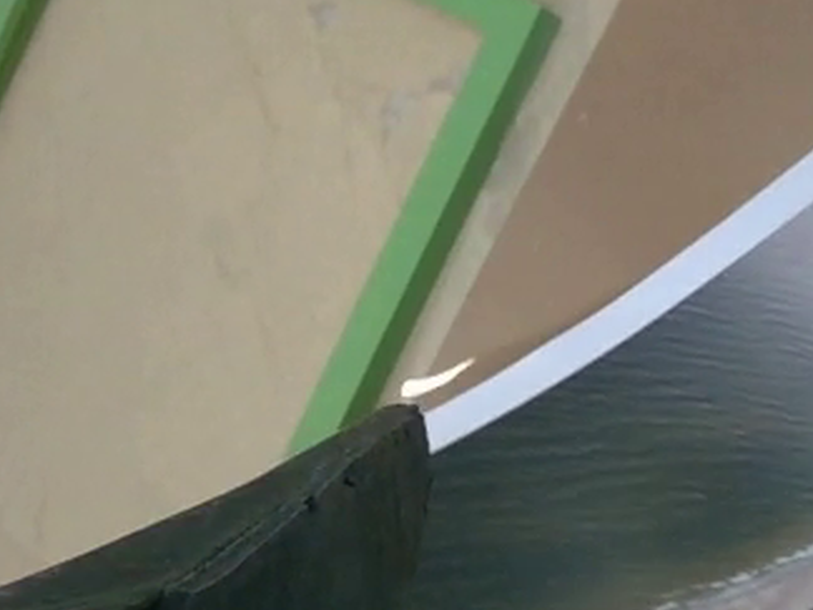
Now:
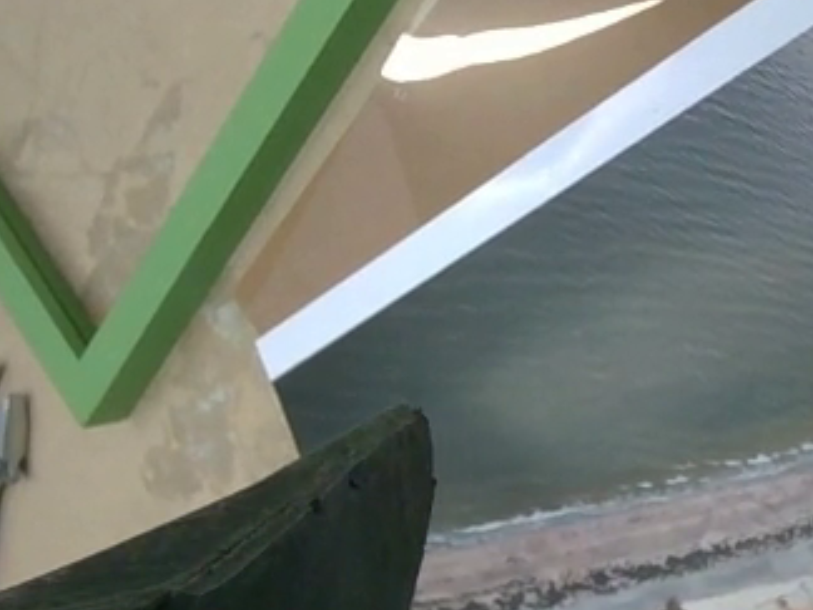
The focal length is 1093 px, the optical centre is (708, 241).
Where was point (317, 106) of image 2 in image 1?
hidden
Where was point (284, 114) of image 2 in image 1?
hidden
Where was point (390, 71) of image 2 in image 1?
hidden
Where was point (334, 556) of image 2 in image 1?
on the gripper
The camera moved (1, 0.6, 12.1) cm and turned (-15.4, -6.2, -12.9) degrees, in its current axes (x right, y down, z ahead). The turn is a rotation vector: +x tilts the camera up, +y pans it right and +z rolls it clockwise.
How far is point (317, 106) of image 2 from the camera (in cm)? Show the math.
Match in image 1: hidden, so can't triangulate
Estimated depth ≈ 40.1 cm
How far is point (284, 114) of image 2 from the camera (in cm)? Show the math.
Match in image 1: hidden, so can't triangulate
Estimated depth ≈ 39.5 cm
